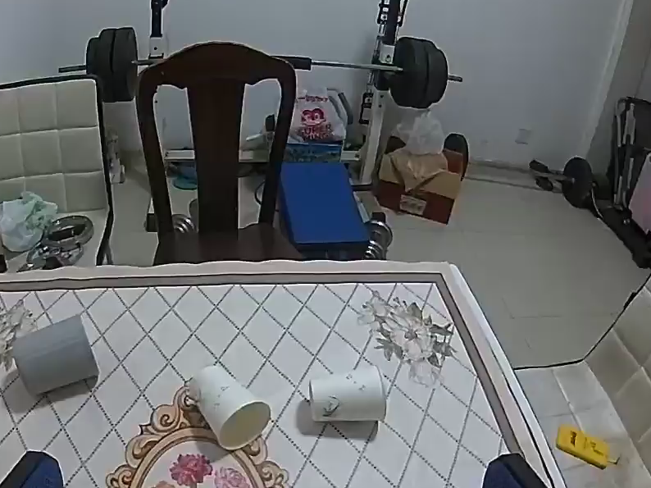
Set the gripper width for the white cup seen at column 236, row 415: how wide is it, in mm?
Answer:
60 mm.
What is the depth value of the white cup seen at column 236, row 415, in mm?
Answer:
555 mm.
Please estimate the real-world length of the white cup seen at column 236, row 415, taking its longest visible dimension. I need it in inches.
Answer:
4.1 in.
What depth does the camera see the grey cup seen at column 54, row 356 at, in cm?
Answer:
58.7 cm.
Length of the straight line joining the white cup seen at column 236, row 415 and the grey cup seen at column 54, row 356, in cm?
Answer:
24.0 cm.
